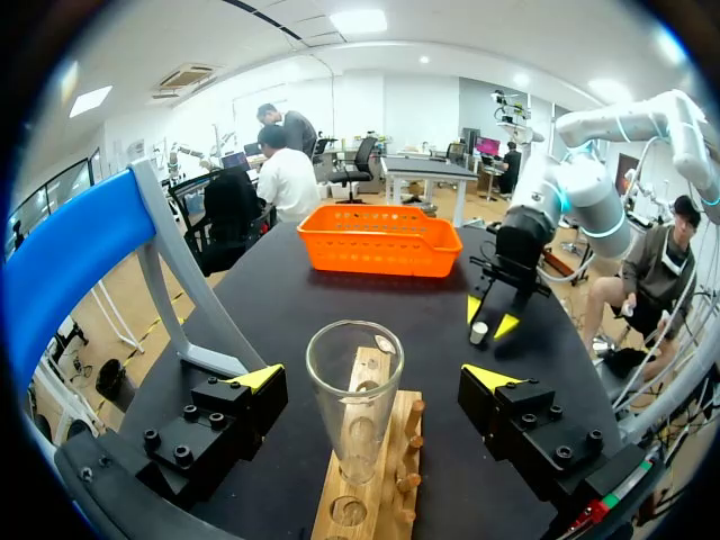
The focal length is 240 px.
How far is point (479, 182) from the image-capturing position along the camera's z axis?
13.462 feet

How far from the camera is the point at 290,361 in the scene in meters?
0.283

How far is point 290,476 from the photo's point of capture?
164mm

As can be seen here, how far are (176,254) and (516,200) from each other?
459mm

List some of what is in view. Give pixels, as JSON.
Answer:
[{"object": "tube", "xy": [351, 394]}]

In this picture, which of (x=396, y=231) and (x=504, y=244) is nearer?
(x=504, y=244)

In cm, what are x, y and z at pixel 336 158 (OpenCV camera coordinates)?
(-55.2, -198.9, 346.9)

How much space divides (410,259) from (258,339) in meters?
0.280

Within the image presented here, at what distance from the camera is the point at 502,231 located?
0.279 metres

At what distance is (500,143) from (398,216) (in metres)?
5.213

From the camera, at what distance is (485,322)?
33.8 cm

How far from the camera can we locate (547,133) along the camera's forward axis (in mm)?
3618

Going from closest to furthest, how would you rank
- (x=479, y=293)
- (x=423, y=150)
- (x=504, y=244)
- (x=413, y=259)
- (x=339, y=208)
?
1. (x=504, y=244)
2. (x=479, y=293)
3. (x=413, y=259)
4. (x=339, y=208)
5. (x=423, y=150)

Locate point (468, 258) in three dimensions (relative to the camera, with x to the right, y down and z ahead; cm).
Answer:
(21.6, -5.1, 49.9)

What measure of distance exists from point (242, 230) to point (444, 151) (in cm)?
471.3

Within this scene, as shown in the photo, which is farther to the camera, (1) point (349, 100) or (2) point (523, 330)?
(1) point (349, 100)

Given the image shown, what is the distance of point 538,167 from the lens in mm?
320

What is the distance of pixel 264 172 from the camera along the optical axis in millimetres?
1238
